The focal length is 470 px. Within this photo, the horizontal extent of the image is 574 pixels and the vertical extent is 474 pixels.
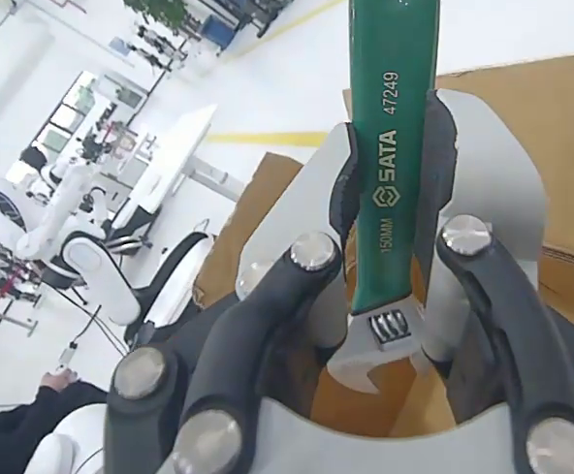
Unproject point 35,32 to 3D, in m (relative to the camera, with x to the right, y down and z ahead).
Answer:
(-3.706, -2.970, 7.119)

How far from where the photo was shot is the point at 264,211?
1.522ft

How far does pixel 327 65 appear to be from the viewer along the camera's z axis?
125.23 inches

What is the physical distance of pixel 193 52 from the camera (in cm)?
715.7

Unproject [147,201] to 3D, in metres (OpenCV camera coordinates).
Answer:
(-0.642, -0.171, 2.324)

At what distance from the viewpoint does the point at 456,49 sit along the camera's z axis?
1875 millimetres

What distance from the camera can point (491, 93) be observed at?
0.838 ft

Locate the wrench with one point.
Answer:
(393,94)

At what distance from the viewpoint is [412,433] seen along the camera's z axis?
525 mm

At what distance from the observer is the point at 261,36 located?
17.910 ft

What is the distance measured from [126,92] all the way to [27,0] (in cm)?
191.9

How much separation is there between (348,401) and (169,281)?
1.993 m

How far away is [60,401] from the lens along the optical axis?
2.094 meters

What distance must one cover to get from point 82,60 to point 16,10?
1099 millimetres
